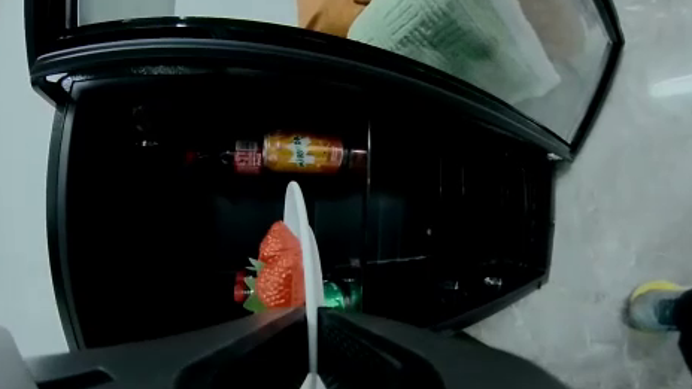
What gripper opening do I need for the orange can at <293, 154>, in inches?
2.0
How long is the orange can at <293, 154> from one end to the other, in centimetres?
11.3
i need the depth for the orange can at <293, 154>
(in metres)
0.301
